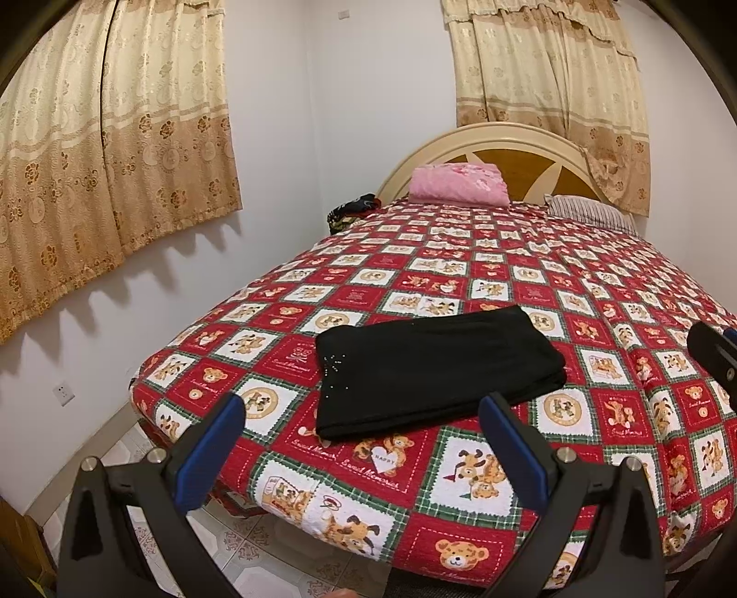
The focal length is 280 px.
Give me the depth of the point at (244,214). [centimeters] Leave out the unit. 147.5
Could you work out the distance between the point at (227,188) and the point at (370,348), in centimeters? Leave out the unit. 131.7
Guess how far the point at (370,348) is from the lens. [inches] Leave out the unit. 13.4
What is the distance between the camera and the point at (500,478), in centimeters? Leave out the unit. 20.2
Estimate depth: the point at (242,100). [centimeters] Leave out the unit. 118.5
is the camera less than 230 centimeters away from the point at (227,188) Yes
